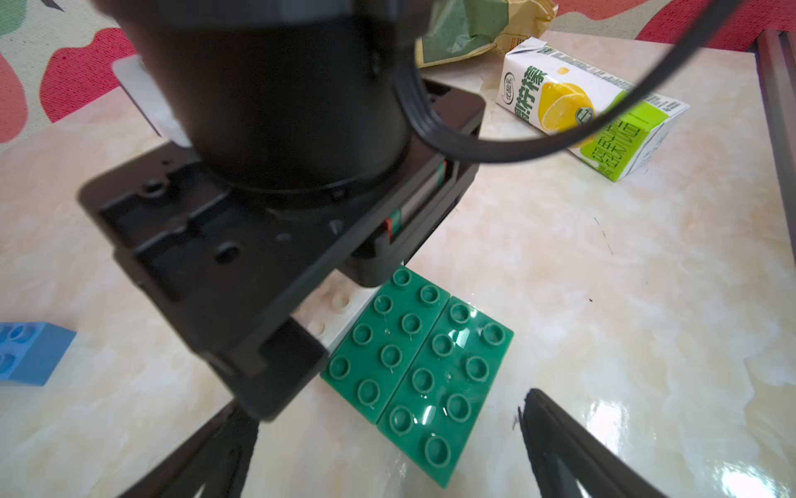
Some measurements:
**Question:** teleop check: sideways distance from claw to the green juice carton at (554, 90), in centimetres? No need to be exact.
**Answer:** right 13 cm

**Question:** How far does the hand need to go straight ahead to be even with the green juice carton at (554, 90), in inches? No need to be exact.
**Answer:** ~7 in

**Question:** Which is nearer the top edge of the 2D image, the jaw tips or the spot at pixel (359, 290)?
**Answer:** the spot at pixel (359, 290)

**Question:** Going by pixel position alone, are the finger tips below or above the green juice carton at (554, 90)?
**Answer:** below

